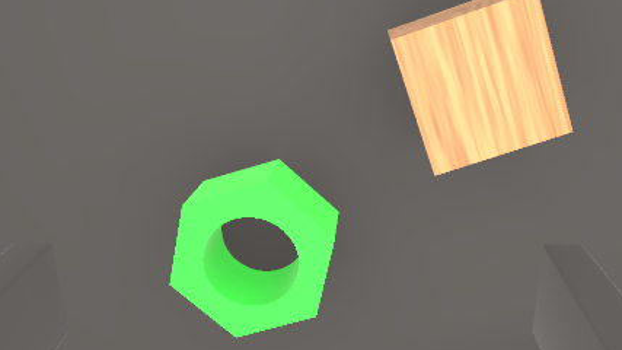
The cube at pixel (481, 79) — depth? Report lengths in cm. Digits only.
12.8
I want to know how far the nut at pixel (236, 282) is from the camera. Report lengths in cm. Digits only.
17.0
What is the depth value of pixel (463, 255)? Report lengths in cm. Digits only.
17.3
Give me the range from the camera to pixel (104, 190). Report lengths in cm. Digits only.
17.7
Where along the depth axis is pixel (305, 285), counting from the camera? Report lengths in cm. Digits only.
15.8
